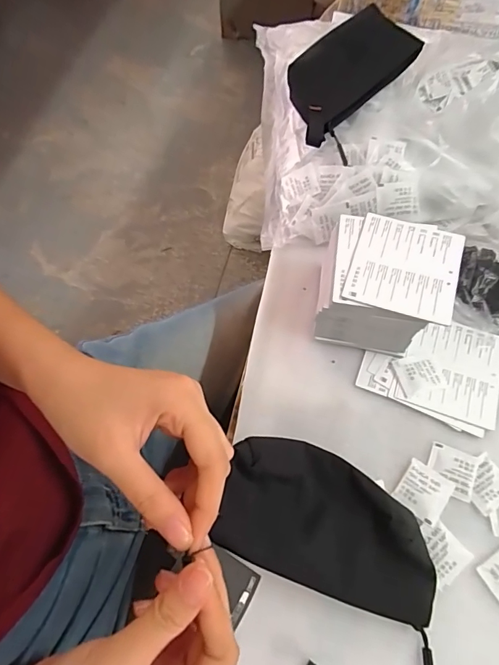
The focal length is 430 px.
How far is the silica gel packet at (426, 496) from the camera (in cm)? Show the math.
Opposite edges: (400, 479), (446, 506)
Actual size ≈ 4.5 cm
Size in pixels = √((446 − 400)² + (506 − 479)²) = 53 px
Depth = focal length × actual size / size in pixels = 430 × 4.5 / 53 = 36.5 cm
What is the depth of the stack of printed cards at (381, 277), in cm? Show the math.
Opposite edges: (321, 272), (455, 299)
Actual size ≈ 13.2 cm
Size in pixels = √((455 − 321)² + (299 − 272)²) = 137 px
Depth = focal length × actual size / size in pixels = 430 × 13.2 / 137 = 41.4 cm
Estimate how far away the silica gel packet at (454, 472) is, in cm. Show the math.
Opposite edges: (427, 463), (474, 480)
Actual size ≈ 4.4 cm
Size in pixels = √((474 − 427)² + (480 − 463)²) = 50 px
Depth = focal length × actual size / size in pixels = 430 × 4.4 / 50 = 37.8 cm
